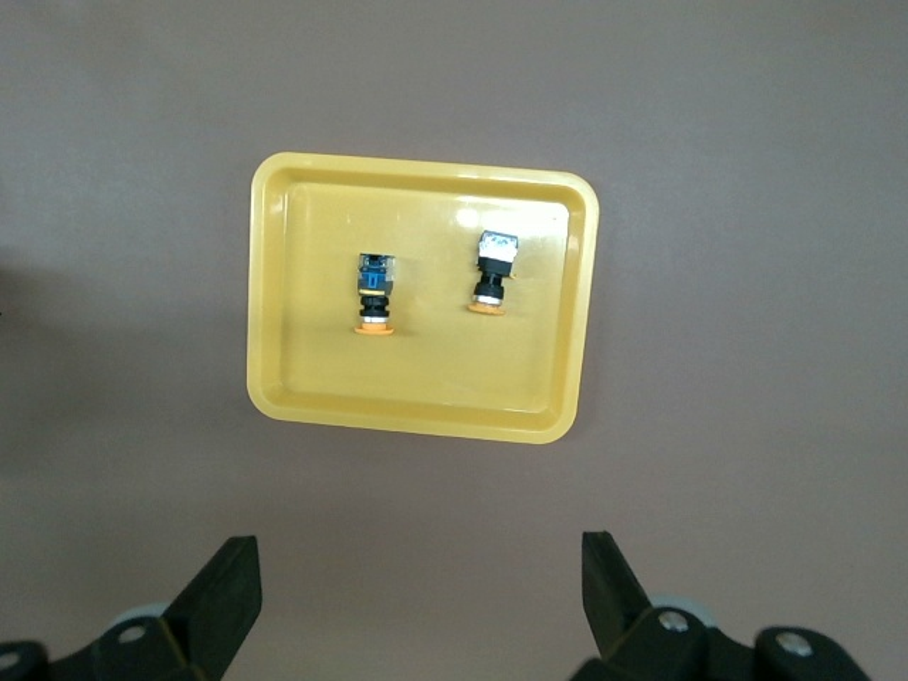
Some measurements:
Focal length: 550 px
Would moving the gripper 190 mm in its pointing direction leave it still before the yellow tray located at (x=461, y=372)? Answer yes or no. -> yes
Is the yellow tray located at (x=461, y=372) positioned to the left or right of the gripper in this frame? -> right
